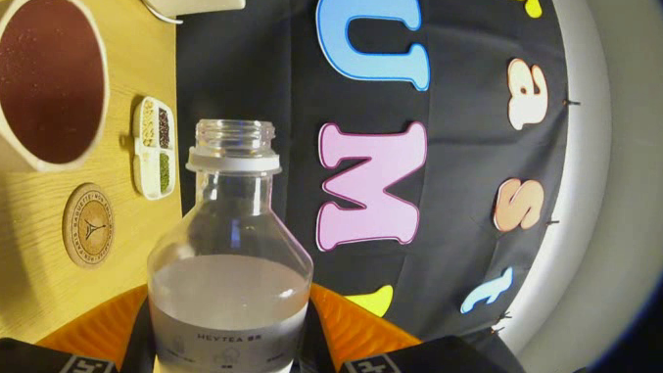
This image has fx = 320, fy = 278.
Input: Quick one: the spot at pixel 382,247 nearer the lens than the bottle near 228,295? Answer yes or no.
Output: no
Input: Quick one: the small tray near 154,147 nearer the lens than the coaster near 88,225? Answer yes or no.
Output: no
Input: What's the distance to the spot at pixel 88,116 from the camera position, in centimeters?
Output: Around 9 cm.
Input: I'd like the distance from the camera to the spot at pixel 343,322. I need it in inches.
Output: Around 4 in.
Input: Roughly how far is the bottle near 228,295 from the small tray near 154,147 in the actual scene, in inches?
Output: Around 13 in, point to point.
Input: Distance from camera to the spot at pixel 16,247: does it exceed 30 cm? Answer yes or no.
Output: no
